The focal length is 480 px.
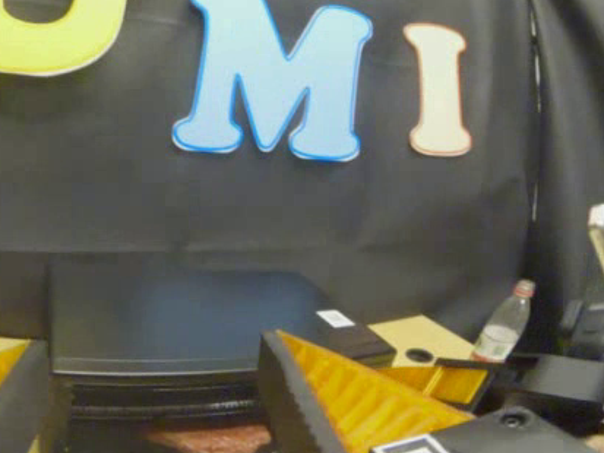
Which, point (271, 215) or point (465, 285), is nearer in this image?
point (271, 215)

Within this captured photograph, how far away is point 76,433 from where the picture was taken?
0.38 metres

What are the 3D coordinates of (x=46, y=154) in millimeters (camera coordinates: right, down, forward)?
(-354, -108, 574)

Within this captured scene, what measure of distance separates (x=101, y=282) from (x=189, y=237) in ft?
0.78

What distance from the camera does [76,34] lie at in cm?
54.3

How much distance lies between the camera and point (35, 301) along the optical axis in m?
0.64

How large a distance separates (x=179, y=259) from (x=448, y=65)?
729 millimetres

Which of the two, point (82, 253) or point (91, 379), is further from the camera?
point (82, 253)

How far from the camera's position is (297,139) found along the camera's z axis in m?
0.80

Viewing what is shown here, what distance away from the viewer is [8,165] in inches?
21.51

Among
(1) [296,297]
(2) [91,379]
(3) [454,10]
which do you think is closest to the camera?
(2) [91,379]

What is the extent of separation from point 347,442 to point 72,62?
642 mm

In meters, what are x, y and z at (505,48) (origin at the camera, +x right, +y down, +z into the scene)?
(0.569, -0.468, 1.073)

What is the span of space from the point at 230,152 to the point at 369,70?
0.34m

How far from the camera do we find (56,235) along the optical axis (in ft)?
2.04

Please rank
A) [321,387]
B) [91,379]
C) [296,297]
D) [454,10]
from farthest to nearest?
[454,10] → [296,297] → [91,379] → [321,387]

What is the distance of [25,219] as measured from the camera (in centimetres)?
58.6

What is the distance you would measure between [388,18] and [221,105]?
43.0 cm

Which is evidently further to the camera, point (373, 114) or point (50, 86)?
point (373, 114)

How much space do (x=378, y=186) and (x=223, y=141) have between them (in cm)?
34.7

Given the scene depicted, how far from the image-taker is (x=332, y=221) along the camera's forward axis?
89.1 cm

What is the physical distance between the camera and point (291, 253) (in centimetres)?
86.8

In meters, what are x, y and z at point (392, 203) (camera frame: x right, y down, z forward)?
(0.188, -0.046, 0.955)
